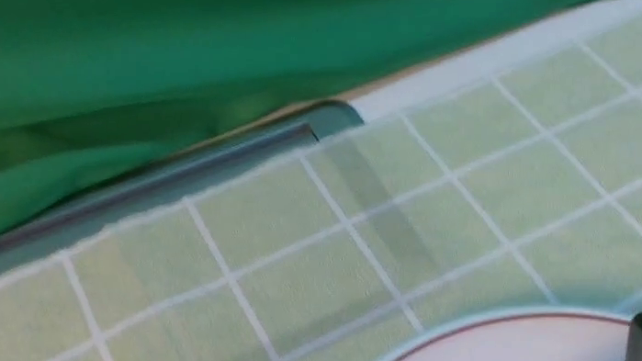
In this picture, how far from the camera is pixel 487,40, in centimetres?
approximately 39.4 centimeters

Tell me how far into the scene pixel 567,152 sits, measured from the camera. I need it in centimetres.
approximately 37.0 centimeters

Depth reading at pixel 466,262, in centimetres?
approximately 33.6 centimeters

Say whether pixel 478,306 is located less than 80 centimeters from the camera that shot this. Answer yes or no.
yes

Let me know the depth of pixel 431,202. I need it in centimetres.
approximately 35.9 centimeters

